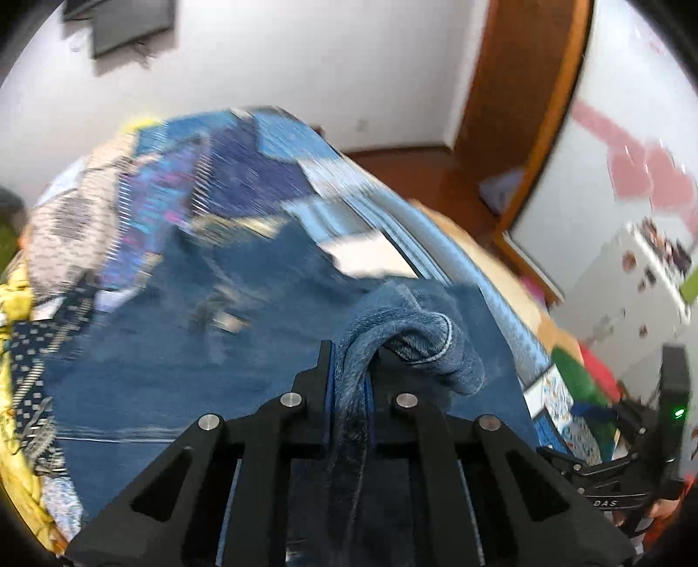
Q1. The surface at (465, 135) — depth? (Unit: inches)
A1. 68.1 in

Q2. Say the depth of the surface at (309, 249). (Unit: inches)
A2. 11.2 in

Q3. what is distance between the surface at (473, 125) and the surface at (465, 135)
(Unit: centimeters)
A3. 12.4 cm

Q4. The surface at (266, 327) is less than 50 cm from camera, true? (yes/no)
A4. Yes

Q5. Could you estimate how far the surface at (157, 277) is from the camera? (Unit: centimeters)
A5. 21.8 cm

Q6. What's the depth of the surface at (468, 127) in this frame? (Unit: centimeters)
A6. 166.6 cm

